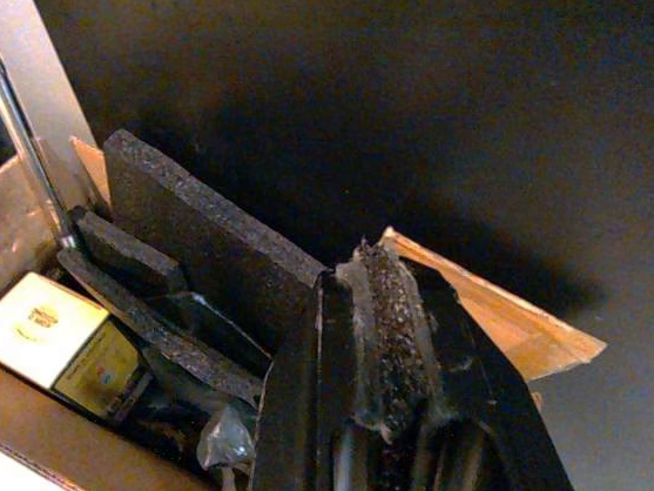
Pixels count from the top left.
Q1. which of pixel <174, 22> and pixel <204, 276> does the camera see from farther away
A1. Pixel <204, 276>.

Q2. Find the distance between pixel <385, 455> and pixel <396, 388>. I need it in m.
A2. 0.009 m.

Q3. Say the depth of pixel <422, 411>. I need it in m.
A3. 0.065 m.

